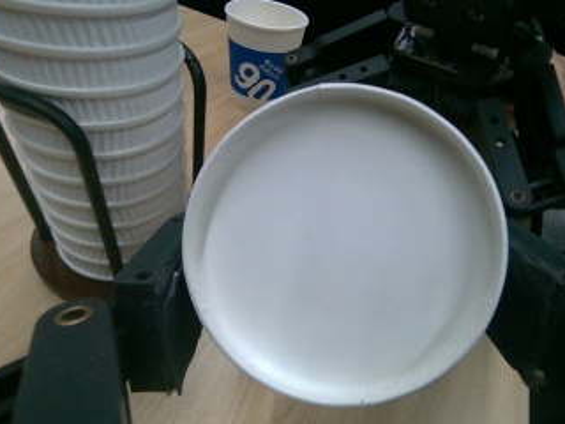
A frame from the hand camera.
Quick one: pixel [13, 101] nearer the lens than pixel [180, 230]?
Answer:
No
Along the viewing direction, how far away is pixel [507, 129], in centimetres? Roughly is fine. Digits only.
Answer:
15
Distance of pixel [248, 249] from the lens, in centimetres? Roughly is fine. Digits only.
Answer:
8
Please tell me the depth of pixel [66, 175] as seen from the camera. Use centimetres. Roughly is fine. Digits only.
Answer:
17
camera to pixel [145, 55] distance pls
Use centimetres. Roughly is fine. Digits only.
Answer:
15
